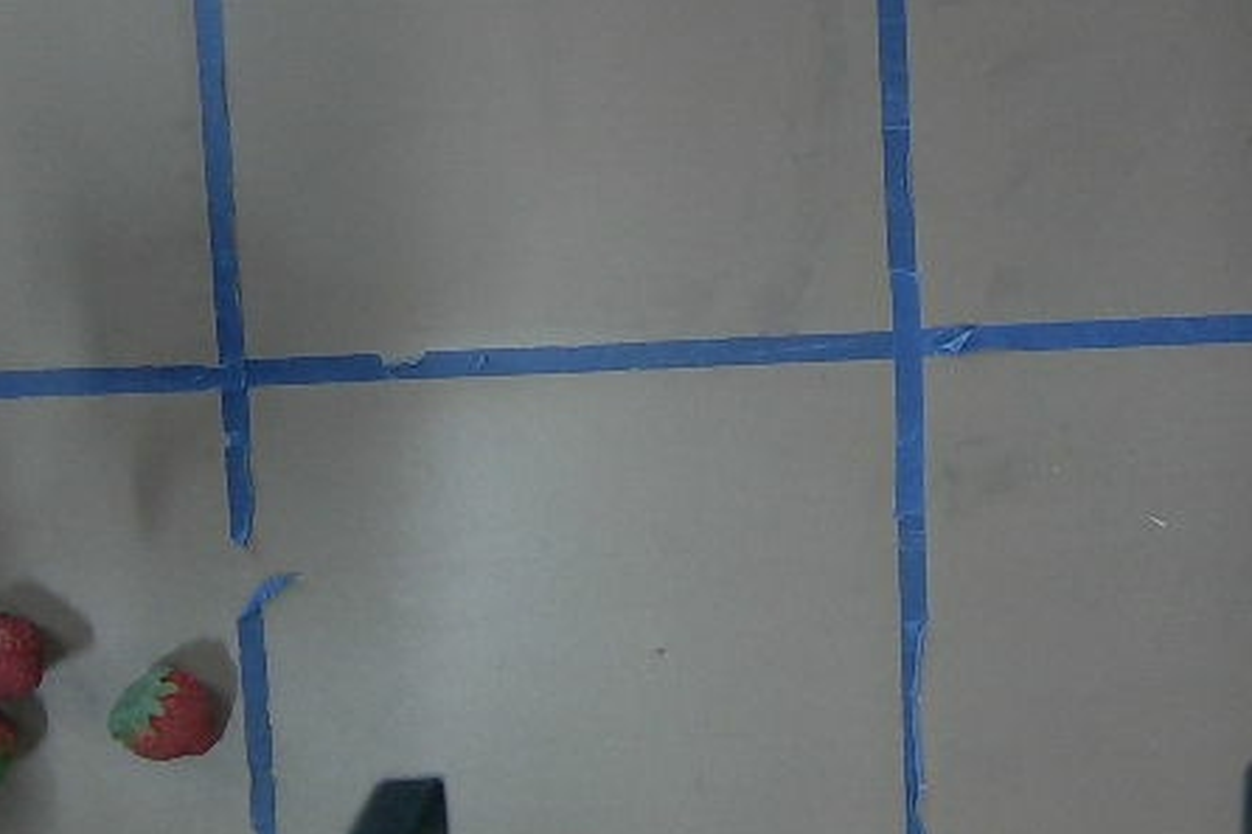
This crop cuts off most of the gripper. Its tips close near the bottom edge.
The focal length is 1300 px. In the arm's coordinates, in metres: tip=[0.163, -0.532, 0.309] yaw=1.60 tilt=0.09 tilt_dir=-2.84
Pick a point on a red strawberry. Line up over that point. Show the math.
Red strawberry: at (164, 720)
Where the gripper would land: (805, 481)
Gap right in the image ≈ -0.226 m
Gap up in the image ≈ -0.078 m
Image right, in the arm's axes = (cos(yaw), sin(yaw)) = (cos(1.60), sin(1.60)) = (-0.029, 1.000)
Image up, in the arm's axes = (-sin(yaw), cos(yaw)) = (-1.000, -0.029)
Move = gap right × image right + gap up × image up = -0.226 × (-0.029, 1.000) + (-0.078) × (-1.000, -0.029) = (0.085, -0.224) m
New position = tip + move = (0.163, -0.532) + (0.085, -0.224) = (0.248, -0.756) m
Distance to move = √(0.085² + (-0.224)²) = 0.240 m
Lined up to begin with (within 0.02 m)? 0.240 ≥ 0.02, so no
